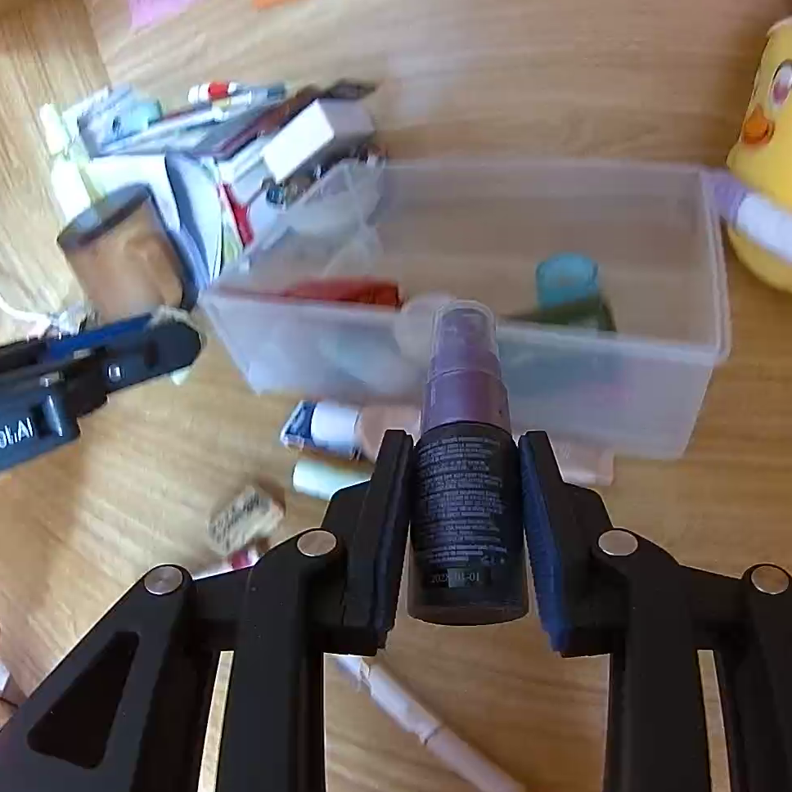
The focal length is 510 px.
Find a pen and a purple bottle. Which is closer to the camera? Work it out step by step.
Pen: pixel (385, 690), depth: about 15.5 cm
Purple bottle: pixel (467, 521), depth: about 9.7 cm
Comparison: 9.7 < 15.5
Closer to the camera: purple bottle
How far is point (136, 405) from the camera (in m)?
0.311
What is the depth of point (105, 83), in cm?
45.1
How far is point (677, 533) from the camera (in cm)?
18.5
